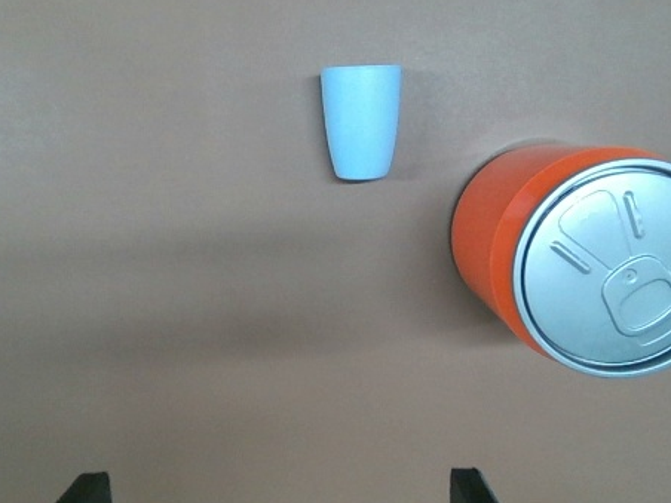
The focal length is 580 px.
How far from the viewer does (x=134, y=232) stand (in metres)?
0.63

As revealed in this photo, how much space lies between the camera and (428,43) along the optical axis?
1.920 feet

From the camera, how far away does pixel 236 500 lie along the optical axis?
0.69m

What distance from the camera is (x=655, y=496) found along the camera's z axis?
0.67 metres

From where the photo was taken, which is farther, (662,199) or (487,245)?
(487,245)

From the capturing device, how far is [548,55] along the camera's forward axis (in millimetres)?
584

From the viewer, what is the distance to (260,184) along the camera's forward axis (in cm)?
61.5

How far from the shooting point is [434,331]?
0.64m

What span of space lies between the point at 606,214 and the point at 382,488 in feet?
1.40

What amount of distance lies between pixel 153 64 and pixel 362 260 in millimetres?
300

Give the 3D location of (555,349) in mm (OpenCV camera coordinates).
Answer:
(167, 75, 438)

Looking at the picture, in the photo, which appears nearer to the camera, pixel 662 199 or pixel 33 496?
pixel 662 199

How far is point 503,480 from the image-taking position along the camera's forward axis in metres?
0.67

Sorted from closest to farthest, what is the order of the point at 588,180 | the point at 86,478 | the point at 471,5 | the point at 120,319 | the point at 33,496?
1. the point at 86,478
2. the point at 588,180
3. the point at 471,5
4. the point at 120,319
5. the point at 33,496

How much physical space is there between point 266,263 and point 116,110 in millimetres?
226

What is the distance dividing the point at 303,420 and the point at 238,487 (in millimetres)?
121

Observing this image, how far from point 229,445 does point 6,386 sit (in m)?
0.27

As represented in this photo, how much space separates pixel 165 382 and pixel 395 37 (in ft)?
1.49

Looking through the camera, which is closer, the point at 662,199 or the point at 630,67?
the point at 662,199

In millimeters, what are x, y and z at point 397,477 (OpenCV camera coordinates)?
(73, 268, 674)

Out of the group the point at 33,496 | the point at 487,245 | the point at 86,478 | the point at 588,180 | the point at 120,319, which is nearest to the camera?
the point at 86,478

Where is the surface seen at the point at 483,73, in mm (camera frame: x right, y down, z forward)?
(149, -180, 589)

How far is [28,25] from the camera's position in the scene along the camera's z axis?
23.11 inches
